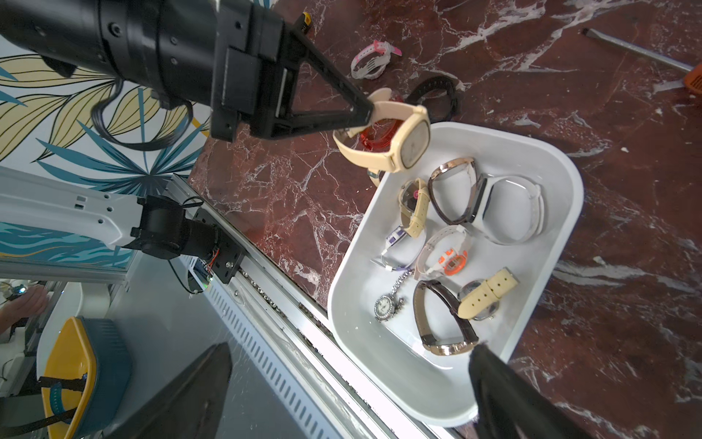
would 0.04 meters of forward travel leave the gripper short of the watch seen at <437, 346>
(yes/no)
Yes
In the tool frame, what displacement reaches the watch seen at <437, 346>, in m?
Right: 0.089 meters, down: 0.125 meters and forward: 0.099 meters
